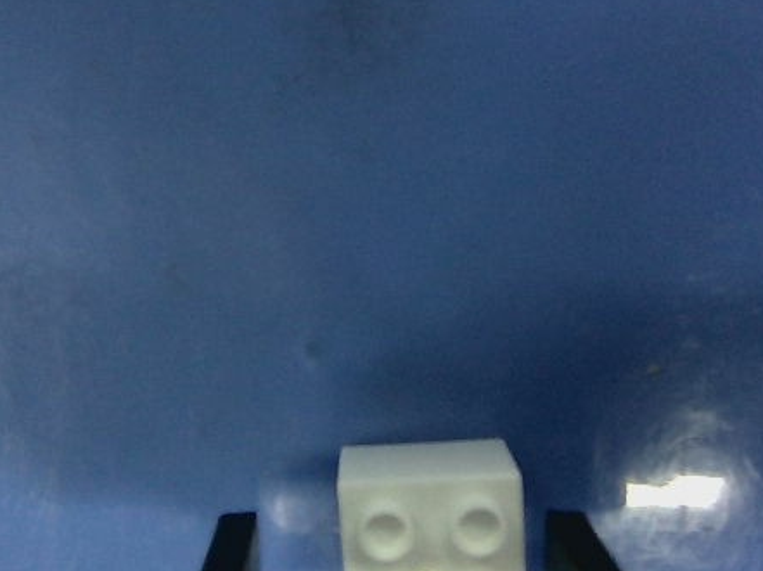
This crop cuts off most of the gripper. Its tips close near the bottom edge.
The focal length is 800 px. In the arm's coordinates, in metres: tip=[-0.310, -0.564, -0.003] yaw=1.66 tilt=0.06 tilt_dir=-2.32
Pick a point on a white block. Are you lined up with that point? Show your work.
White block: pixel (429, 568)
Where the gripper would land: (409, 547)
Gap right in the image ~ 0.003 m
Gap up in the image ~ 0.005 m, after correcting for the viewing angle (in raw pixels, the point is below the landing spot)
Image right, in the arm's axes = (cos(yaw), sin(yaw)) = (cos(1.66), sin(1.66)) = (-0.089, 0.996)
Image up, in the arm's axes = (-sin(yaw), cos(yaw)) = (-0.996, -0.089)
Move = gap right * image right + gap up * image up = 0.003 * (-0.089, 0.996) + 0.005 * (-0.996, -0.089) = (-0.005, 0.003) m
Target = tip + move = (-0.310, -0.564) + (-0.005, 0.003) = (-0.315, -0.561) m
Distance to move = sqrt((-0.005)**2 + 0.003**2) = 0.006 m
Lined up (within 0.02 m)? 0.006 < 0.02, so yes
